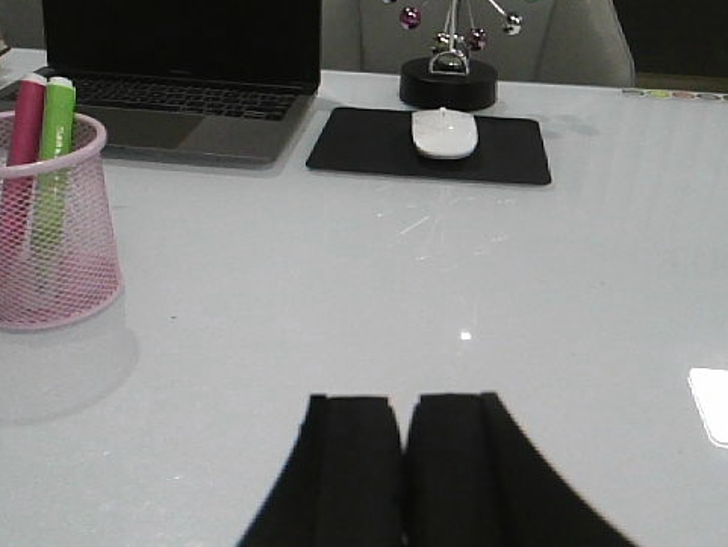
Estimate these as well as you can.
(1) For this image, determine the depth of the spot at <326, 385>.
A. 1973 millimetres B. 670 millimetres C. 1150 millimetres D. 390 millimetres
Solution: D
(2) Tell me the distance from the viewpoint to the spot at <495, 329>.
A. 814 millimetres B. 435 millimetres C. 232 millimetres
Solution: B
(3) Distance from the spot at <584, 246> to the spot at <326, 385>?
A. 109 millimetres B. 233 millimetres C. 1068 millimetres D. 499 millimetres
Solution: B
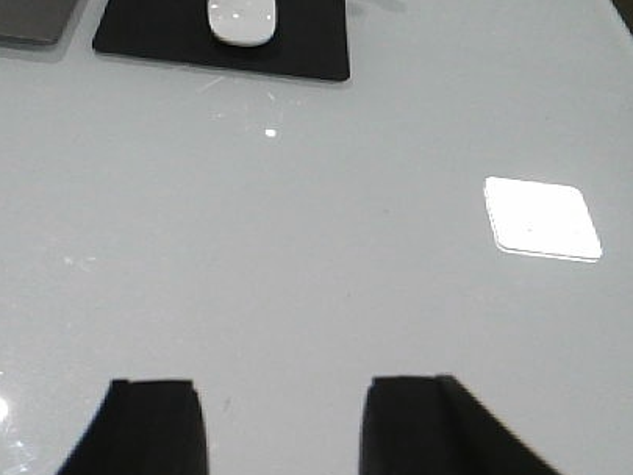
(4) For this image, determine the depth of the spot at <28, 166>.
A. 324 millimetres B. 214 millimetres C. 492 millimetres
Solution: C
(5) Tell me the distance from the viewpoint to the spot at <458, 142>.
A. 398 millimetres B. 587 millimetres C. 867 millimetres
Solution: B
(6) Distance from the spot at <458, 142> to the spot at <91, 50>?
A. 210 millimetres B. 295 millimetres
Solution: B
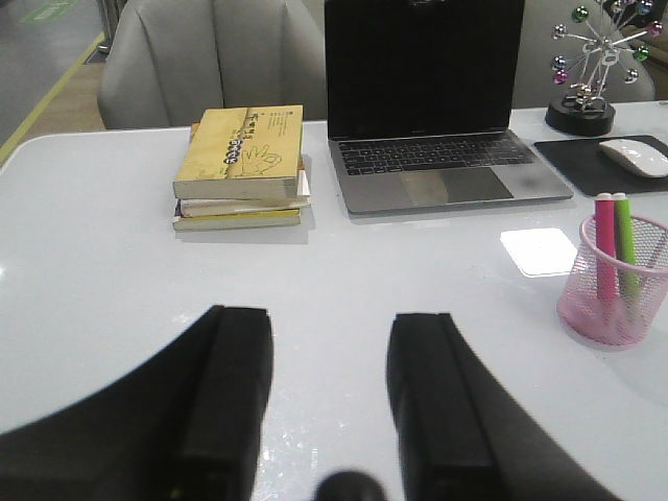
(7) For this image, determine the depth of the spot at <192, 31>.
A. 1046 millimetres B. 1767 millimetres
Solution: A
(8) Tell me the distance from the viewpoint to the spot at <182, 358>.
A. 133 millimetres B. 62 millimetres C. 196 millimetres D. 91 millimetres
Solution: D
(9) Distance from the spot at <252, 426> to the spot at <614, 404>?
A. 209 millimetres B. 947 millimetres C. 445 millimetres
Solution: C
